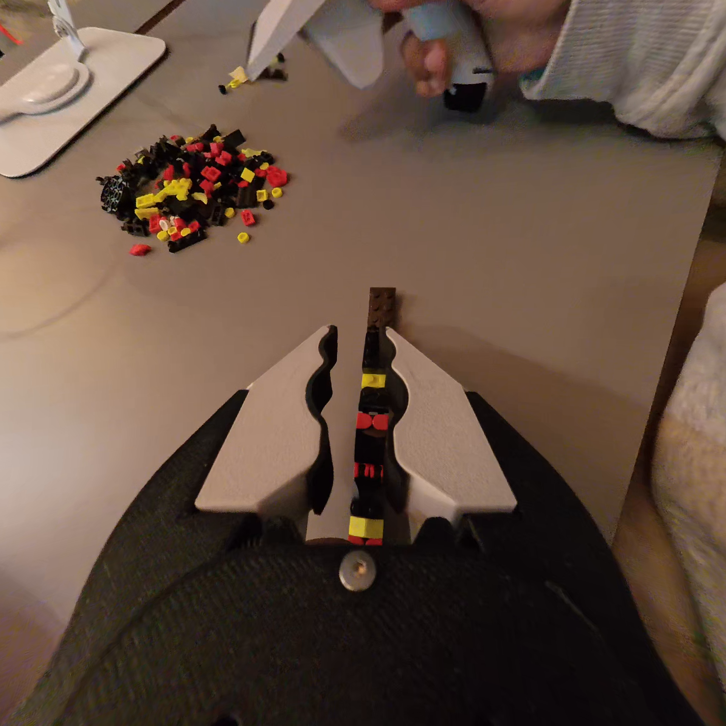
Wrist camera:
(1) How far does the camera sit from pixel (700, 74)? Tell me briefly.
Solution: The camera is 17.4cm from pixel (700, 74).
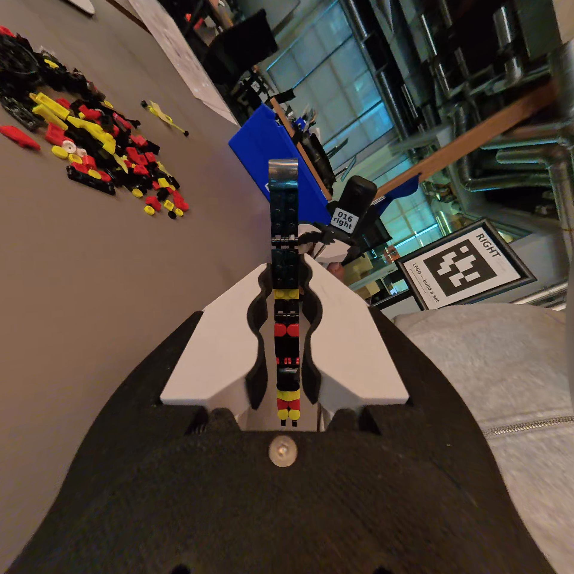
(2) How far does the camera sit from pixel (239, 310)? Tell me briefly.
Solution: The camera is 9.5cm from pixel (239, 310).
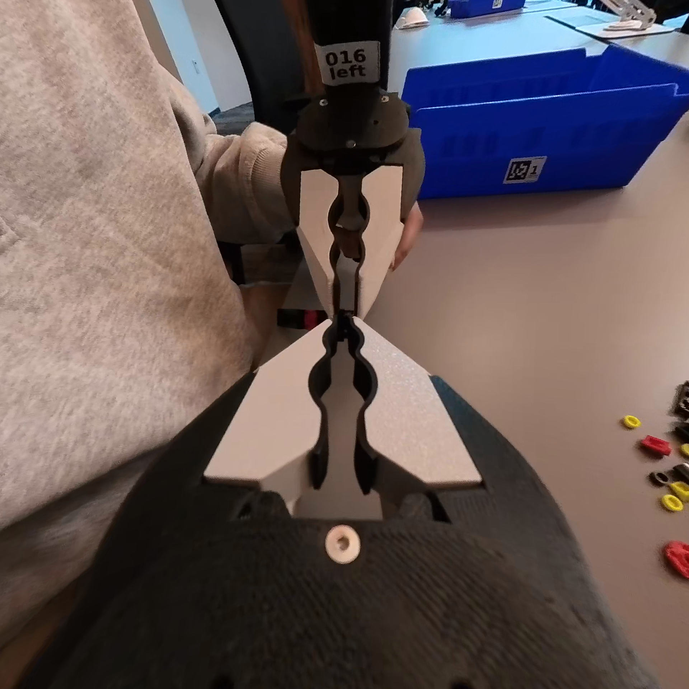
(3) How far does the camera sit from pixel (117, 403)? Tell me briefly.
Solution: The camera is 15.5cm from pixel (117, 403).
